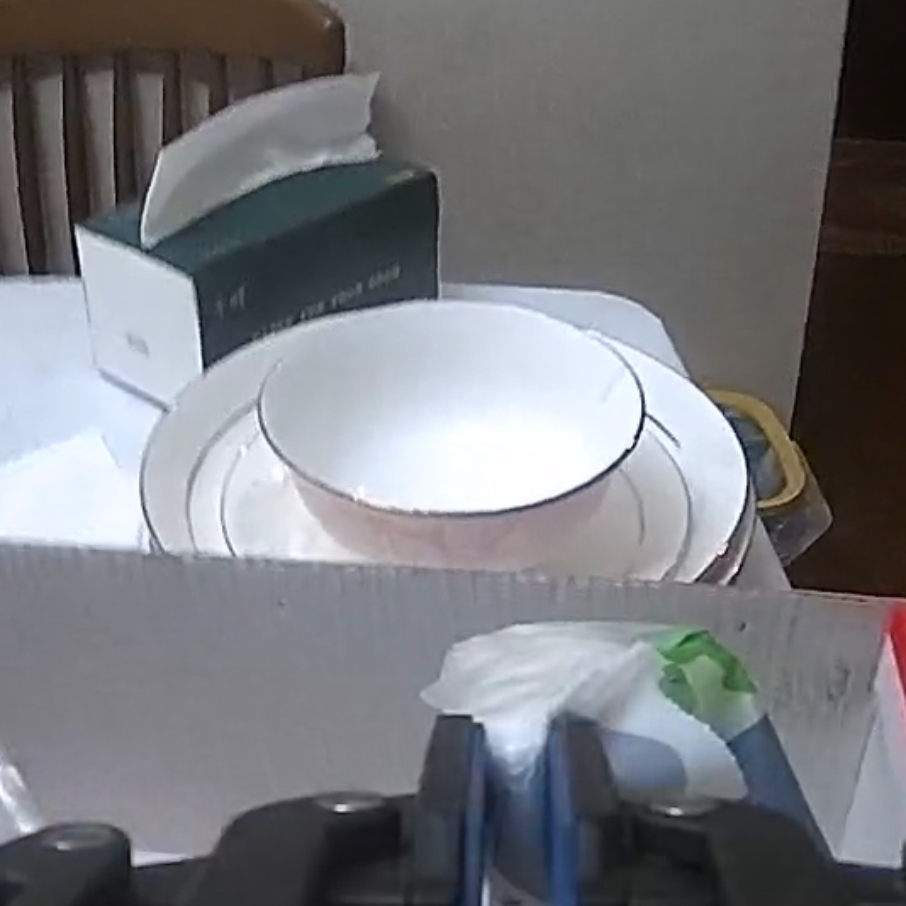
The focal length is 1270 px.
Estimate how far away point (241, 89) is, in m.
1.165
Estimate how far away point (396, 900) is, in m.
0.091
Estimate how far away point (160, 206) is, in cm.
49.3
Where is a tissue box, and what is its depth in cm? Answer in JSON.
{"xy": [343, 236], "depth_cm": 53.8}
